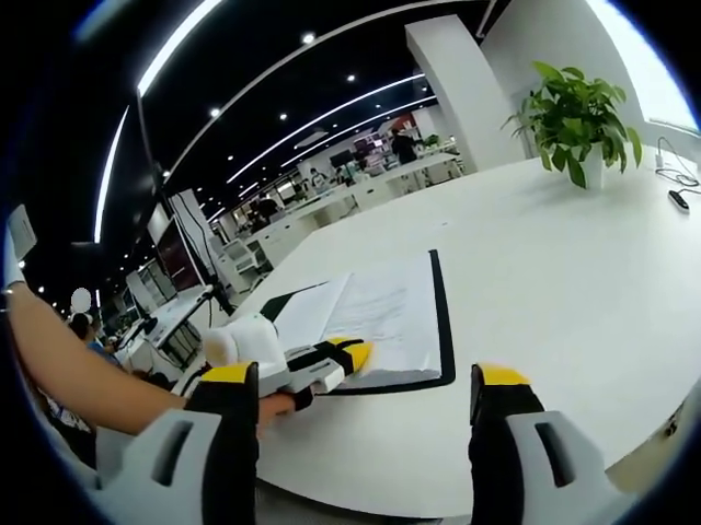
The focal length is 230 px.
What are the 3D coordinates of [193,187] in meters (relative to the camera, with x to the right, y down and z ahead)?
(-3.960, -1.922, 4.201)

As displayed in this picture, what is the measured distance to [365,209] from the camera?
249.7cm

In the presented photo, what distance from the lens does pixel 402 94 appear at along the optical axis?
4.748 meters

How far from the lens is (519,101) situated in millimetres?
1961

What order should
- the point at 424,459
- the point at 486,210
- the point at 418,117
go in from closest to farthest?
the point at 424,459
the point at 486,210
the point at 418,117

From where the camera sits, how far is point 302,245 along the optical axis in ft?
3.640

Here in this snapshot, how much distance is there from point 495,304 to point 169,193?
18.526 feet

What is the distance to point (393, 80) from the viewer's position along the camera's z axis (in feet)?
12.128

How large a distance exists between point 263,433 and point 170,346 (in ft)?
5.931

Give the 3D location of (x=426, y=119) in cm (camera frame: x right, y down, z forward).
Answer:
(184.8, -414.5, 529.5)

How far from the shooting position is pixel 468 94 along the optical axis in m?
1.867

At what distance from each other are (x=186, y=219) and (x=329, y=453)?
5.269 m

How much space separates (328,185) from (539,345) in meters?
6.027

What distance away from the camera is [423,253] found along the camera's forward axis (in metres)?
0.475

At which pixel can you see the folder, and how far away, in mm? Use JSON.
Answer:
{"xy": [383, 312], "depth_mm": 345}

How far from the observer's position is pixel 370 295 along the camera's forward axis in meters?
0.403

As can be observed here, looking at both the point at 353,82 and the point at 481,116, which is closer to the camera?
the point at 481,116

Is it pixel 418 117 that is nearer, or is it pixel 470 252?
pixel 470 252
